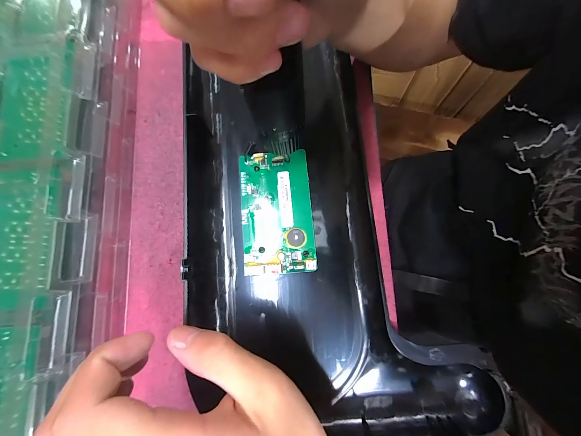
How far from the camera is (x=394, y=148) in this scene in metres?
0.823

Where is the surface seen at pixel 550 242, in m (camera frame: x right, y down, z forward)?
(0.234, 0.022, 0.233)

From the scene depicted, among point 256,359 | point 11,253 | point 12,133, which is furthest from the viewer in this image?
point 12,133

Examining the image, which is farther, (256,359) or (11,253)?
(11,253)

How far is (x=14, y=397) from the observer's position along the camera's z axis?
0.170 meters

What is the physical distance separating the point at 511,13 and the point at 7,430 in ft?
1.540

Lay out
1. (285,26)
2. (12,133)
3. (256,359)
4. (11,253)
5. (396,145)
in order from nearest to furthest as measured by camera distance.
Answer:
(285,26) → (256,359) → (11,253) → (12,133) → (396,145)

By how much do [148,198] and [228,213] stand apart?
3.07 inches

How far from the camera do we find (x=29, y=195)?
202 millimetres

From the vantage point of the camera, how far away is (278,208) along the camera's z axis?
0.733 ft

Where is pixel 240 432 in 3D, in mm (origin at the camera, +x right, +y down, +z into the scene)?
(-20, 86, 104)

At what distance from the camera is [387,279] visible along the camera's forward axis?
21.4 cm

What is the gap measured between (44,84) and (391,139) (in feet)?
2.627

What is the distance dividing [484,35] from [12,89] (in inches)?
16.16

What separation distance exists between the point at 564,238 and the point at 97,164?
395mm

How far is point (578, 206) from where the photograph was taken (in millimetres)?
209

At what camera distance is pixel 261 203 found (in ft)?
0.738

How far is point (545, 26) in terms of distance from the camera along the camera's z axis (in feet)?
0.660

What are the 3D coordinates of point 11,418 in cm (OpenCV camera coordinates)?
(-18.1, 13.0, 16.8)

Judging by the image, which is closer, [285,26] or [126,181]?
[285,26]

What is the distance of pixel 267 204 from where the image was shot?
0.225 m

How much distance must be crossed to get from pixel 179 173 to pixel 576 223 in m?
0.338
